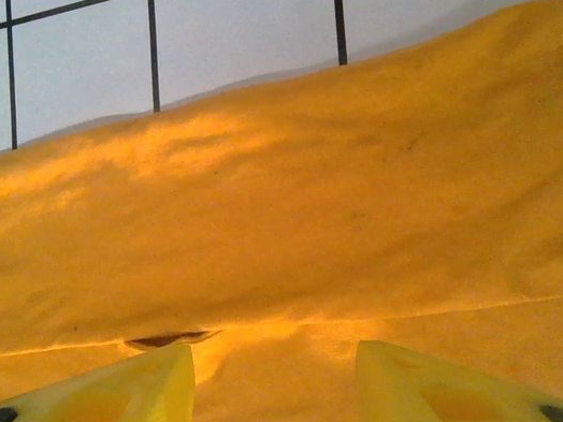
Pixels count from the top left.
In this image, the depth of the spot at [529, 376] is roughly 6.9 inches.
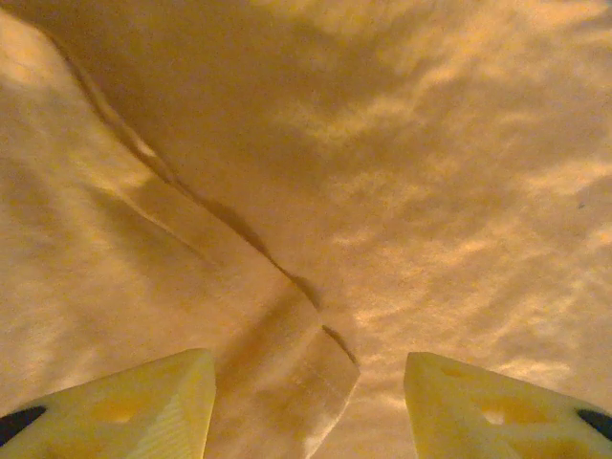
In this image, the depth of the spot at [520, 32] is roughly 5.5 inches.
